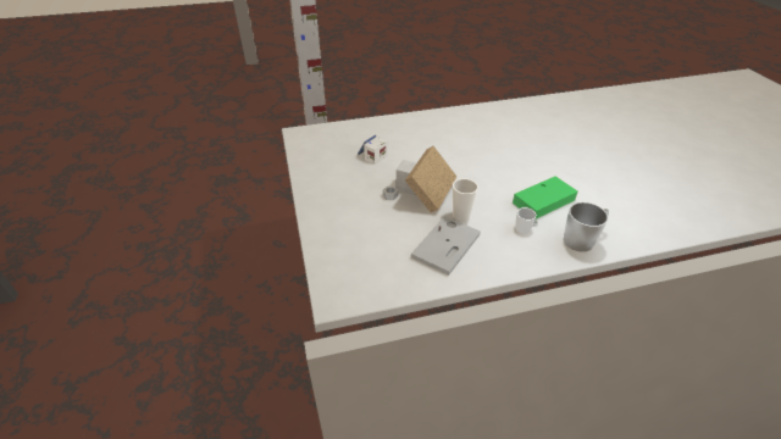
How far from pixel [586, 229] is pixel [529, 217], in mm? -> 159 millimetres
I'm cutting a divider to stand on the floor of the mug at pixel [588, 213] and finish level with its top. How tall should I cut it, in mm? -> 85 millimetres
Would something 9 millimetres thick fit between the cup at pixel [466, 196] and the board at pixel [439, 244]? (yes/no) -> Yes
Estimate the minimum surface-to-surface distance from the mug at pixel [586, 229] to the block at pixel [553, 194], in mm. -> 78 millimetres
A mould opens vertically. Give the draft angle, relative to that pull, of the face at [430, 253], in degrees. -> 90 deg
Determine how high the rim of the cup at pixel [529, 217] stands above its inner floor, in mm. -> 47 millimetres
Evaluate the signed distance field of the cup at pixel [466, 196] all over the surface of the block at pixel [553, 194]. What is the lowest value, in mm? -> 132 millimetres
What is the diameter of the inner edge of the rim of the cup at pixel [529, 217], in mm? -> 45 millimetres
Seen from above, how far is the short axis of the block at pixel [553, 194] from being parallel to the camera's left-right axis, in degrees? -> 58 deg
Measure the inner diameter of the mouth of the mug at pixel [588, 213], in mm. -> 86 millimetres
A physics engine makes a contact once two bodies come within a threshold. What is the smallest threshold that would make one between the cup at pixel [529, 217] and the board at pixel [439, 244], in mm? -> 97 millimetres
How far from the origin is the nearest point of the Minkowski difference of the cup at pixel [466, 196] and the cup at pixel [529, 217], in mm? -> 112 millimetres
